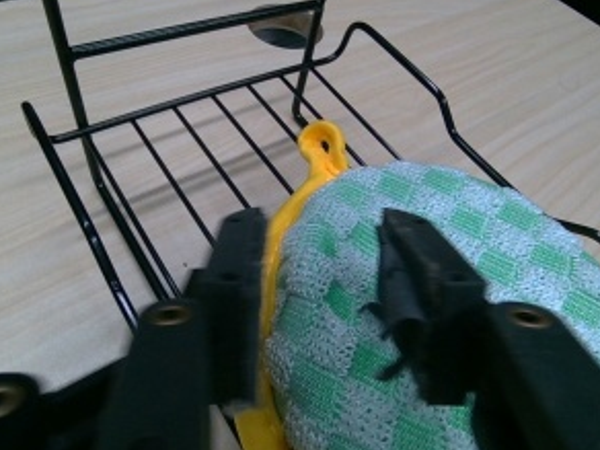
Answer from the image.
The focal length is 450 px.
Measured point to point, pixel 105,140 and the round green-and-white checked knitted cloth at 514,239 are 17.7 centimeters apart.
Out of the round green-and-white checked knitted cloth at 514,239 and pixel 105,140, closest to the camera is the round green-and-white checked knitted cloth at 514,239.
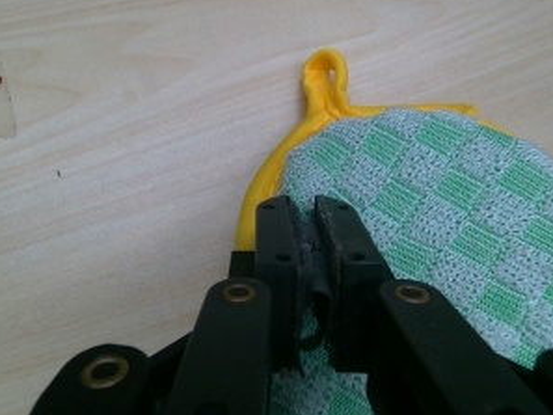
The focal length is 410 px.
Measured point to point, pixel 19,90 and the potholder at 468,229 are 15.4 centimeters apart.
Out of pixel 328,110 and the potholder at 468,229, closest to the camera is the potholder at 468,229.
